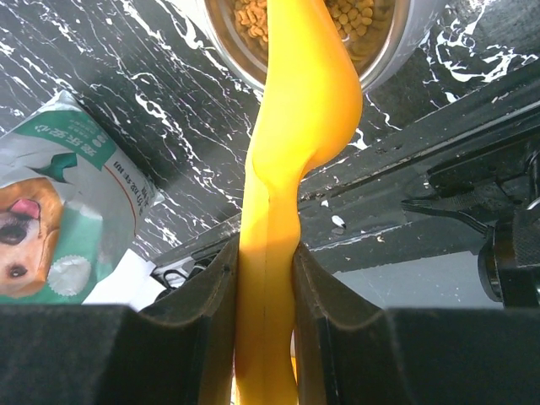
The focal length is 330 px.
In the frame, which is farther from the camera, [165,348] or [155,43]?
[155,43]

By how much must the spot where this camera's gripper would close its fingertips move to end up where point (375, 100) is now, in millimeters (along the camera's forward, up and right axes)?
(118, 105, 87)

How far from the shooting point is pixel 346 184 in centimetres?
35.2

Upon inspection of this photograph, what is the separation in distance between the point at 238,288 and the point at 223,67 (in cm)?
25.3

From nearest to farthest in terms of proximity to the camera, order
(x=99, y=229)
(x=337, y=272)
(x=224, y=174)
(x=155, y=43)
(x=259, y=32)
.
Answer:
1. (x=259, y=32)
2. (x=155, y=43)
3. (x=99, y=229)
4. (x=224, y=174)
5. (x=337, y=272)

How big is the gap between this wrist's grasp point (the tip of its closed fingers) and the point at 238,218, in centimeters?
35.4

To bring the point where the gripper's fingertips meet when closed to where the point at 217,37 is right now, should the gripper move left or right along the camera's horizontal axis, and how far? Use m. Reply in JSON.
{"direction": "left", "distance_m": 0.036}

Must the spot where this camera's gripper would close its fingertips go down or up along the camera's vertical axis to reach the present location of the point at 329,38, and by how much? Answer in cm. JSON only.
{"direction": "up", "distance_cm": 8.3}

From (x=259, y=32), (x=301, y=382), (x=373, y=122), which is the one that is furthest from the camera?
(x=373, y=122)

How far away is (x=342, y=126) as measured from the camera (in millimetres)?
128

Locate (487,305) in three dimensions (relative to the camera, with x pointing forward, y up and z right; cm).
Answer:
(38.0, -11.5, 25.2)

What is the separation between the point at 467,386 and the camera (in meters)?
0.03

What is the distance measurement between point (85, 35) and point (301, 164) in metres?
0.36

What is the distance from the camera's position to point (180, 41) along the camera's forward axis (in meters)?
0.31

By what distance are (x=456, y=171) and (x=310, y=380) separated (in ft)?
0.84

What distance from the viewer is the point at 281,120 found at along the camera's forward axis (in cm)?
12.3

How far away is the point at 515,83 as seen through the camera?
21.4 centimetres

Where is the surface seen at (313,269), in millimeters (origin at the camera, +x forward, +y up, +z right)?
(108, -21, 14)

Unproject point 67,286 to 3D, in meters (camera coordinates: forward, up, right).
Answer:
(0.341, -0.084, -0.212)

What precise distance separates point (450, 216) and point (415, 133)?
0.10 metres

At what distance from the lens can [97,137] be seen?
0.44 meters

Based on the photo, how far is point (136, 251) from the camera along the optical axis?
845 mm

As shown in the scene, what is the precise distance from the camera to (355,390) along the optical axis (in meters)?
0.05

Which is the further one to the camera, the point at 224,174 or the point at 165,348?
the point at 224,174

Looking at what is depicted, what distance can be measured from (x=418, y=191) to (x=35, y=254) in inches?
14.67

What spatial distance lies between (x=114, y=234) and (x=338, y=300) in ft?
1.26

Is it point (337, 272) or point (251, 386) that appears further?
point (337, 272)
